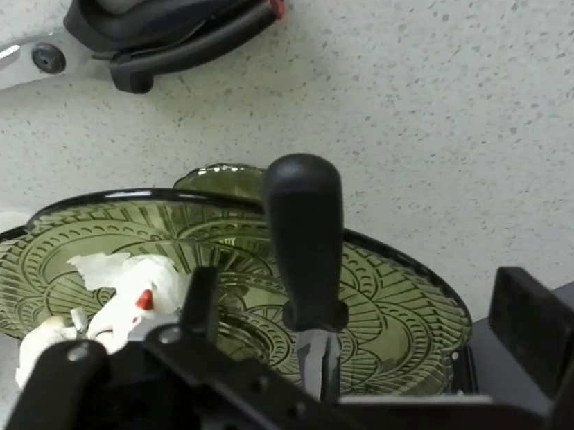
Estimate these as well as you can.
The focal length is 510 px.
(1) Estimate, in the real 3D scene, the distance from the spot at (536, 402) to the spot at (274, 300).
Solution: 28.8 centimeters
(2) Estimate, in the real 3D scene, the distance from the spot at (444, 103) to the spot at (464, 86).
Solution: 1.5 centimeters
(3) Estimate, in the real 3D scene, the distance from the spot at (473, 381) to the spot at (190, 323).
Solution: 44.5 centimeters
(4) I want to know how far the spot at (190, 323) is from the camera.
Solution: 12.1 centimeters
